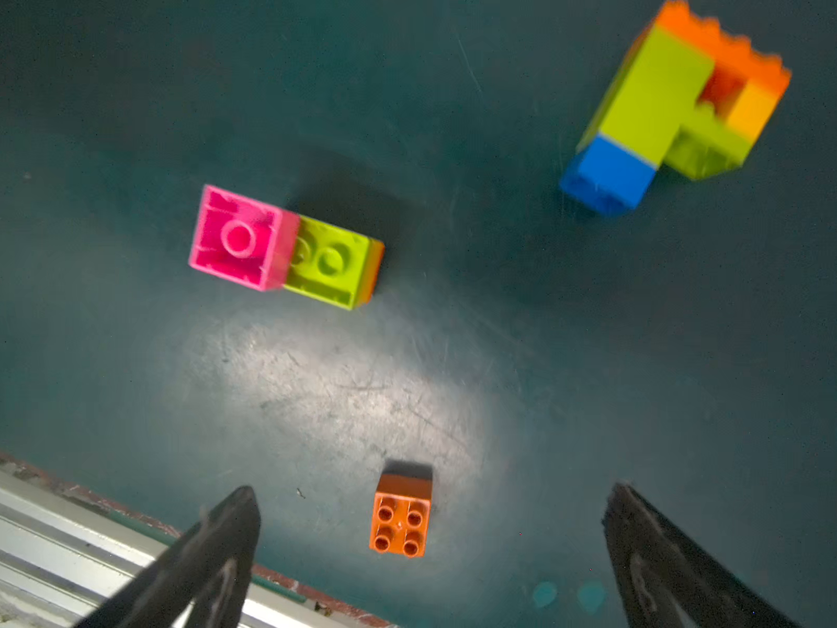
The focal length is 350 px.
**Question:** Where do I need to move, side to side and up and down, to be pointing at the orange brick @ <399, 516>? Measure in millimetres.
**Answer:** 17 to the left; 103 down

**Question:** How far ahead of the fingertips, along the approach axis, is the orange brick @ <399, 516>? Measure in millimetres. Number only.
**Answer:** 68

